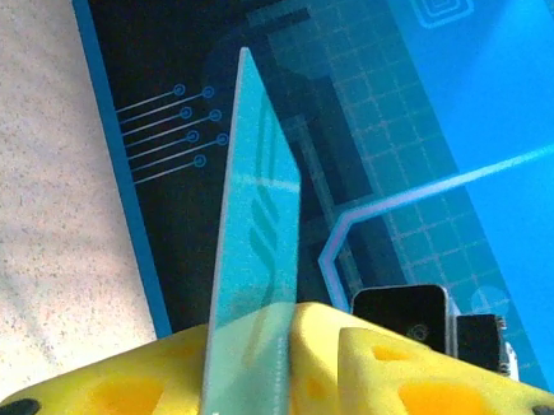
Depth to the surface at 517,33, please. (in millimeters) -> 644
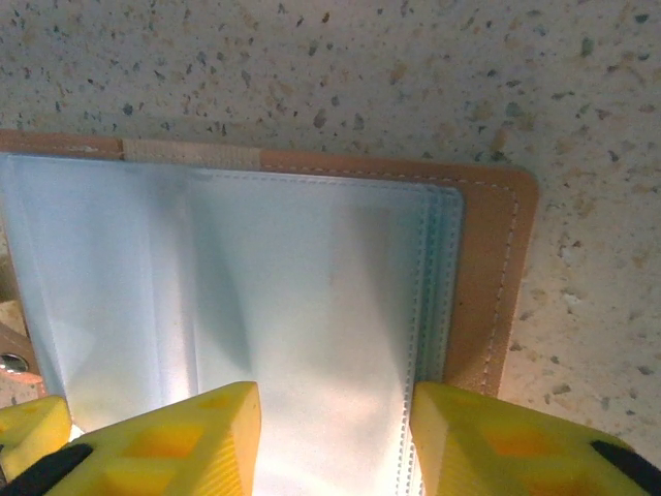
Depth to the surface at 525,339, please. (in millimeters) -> 88
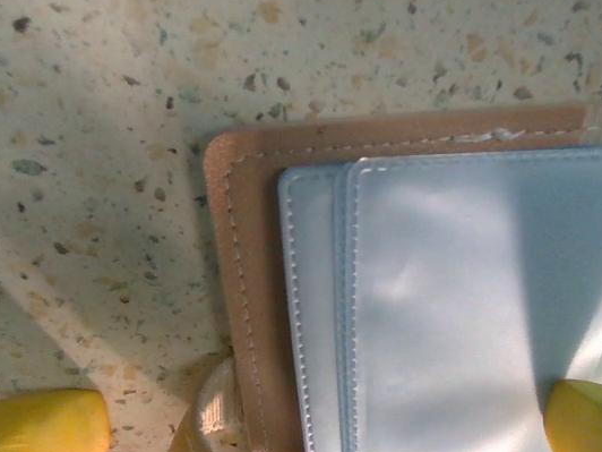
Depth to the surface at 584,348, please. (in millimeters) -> 82
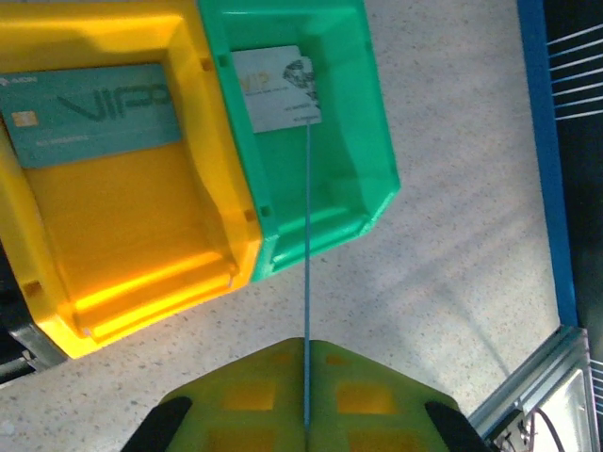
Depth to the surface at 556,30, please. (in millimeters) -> 520
